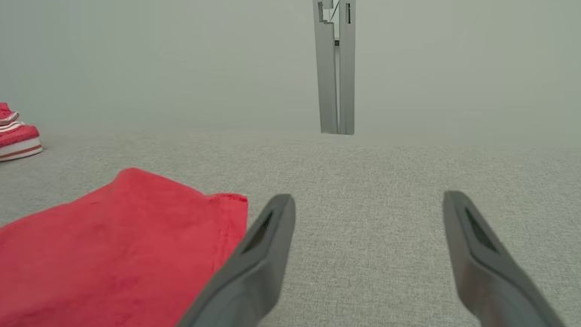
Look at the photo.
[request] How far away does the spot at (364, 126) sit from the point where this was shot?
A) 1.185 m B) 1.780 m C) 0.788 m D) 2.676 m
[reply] C
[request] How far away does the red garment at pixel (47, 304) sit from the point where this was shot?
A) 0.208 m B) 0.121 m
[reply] A
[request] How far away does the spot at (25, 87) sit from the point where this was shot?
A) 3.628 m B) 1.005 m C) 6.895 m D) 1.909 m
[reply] B
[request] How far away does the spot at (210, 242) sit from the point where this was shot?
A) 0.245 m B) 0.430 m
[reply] A
